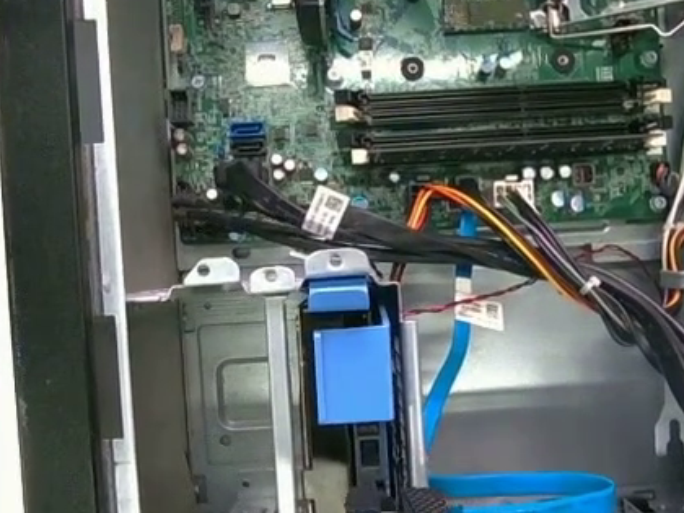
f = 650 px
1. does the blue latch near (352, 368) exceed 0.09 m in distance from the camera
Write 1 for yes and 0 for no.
1
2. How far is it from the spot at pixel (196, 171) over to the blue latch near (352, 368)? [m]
0.174 m
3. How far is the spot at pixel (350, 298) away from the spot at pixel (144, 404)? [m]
0.118 m
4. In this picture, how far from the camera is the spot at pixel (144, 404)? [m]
0.249 m
